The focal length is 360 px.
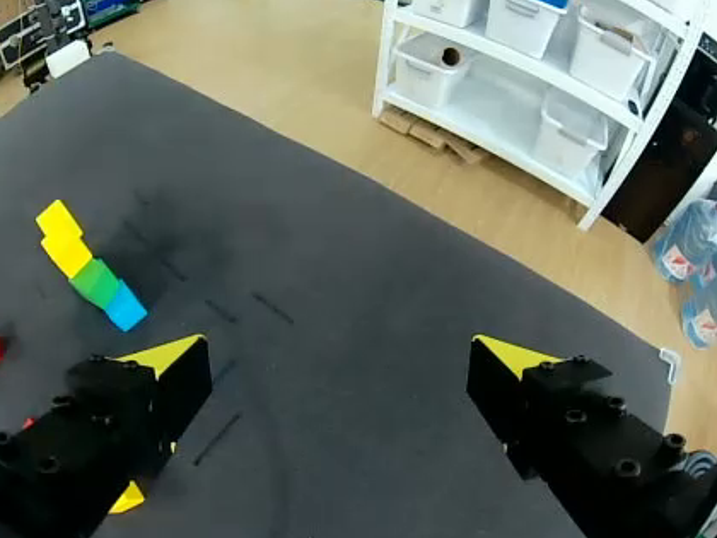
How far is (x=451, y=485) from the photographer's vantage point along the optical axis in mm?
236

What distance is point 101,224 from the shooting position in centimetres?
33.6

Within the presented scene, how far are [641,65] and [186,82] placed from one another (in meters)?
2.147

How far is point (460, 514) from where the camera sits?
222 millimetres

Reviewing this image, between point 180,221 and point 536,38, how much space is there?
4.029 ft

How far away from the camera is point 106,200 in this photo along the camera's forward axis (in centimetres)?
35.3

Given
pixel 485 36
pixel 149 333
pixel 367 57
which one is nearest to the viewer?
pixel 149 333

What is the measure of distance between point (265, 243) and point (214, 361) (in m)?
0.125

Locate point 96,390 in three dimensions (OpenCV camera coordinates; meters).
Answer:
(-0.053, 0.028, 0.058)

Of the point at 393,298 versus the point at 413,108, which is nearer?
the point at 393,298

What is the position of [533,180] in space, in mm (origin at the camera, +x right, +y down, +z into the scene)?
(779, -372, 1434)

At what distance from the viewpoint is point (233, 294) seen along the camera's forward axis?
0.310 meters

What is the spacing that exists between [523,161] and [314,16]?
2027 mm

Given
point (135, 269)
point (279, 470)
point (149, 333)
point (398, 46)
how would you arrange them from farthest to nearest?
point (398, 46)
point (135, 269)
point (149, 333)
point (279, 470)

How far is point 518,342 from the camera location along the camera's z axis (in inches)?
11.90

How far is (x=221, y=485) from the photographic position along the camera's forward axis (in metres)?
0.224

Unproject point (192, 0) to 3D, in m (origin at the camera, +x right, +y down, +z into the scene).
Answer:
(-1.584, -2.445, 2.414)

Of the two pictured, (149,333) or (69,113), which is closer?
(149,333)

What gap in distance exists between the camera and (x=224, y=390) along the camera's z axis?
265mm

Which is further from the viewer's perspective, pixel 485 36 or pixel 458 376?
pixel 485 36

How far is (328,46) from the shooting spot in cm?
196.2

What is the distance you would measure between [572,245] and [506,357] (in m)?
1.411

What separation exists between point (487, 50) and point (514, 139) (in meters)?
0.413
